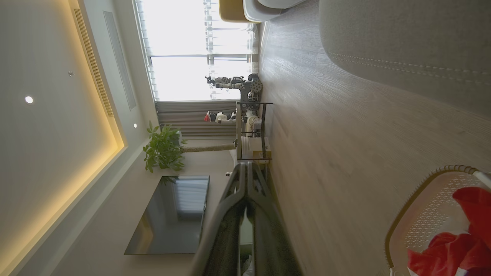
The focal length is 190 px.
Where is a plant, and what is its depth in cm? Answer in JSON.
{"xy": [165, 149], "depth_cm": 373.0}
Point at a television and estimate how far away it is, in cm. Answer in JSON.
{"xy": [173, 214], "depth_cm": 250.9}
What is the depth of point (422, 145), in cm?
50.6
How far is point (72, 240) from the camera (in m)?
2.251
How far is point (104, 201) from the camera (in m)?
2.866
